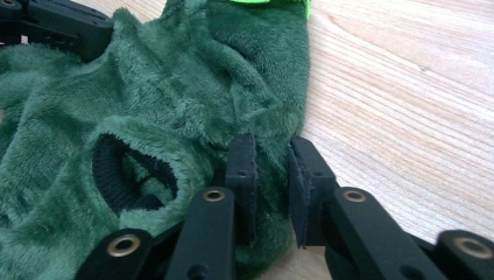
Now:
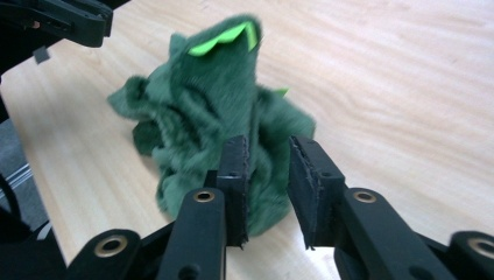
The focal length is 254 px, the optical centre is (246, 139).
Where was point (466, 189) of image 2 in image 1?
out of view
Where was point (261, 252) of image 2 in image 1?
out of view
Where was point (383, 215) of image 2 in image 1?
on the gripper
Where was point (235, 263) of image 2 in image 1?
out of view
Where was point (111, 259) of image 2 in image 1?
on the gripper
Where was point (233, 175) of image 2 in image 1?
on the gripper
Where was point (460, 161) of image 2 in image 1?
out of view
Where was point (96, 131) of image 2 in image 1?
out of view
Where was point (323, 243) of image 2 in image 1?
on the gripper
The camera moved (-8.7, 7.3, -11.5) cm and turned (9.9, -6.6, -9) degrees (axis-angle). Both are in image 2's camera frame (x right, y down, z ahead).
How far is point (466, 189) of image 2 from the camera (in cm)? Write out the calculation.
In image 1: out of view, so can't triangulate
Depth by eye: about 16.2 cm
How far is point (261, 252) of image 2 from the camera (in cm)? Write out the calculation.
In image 1: out of view, so can't triangulate
Depth by eye: about 16.4 cm
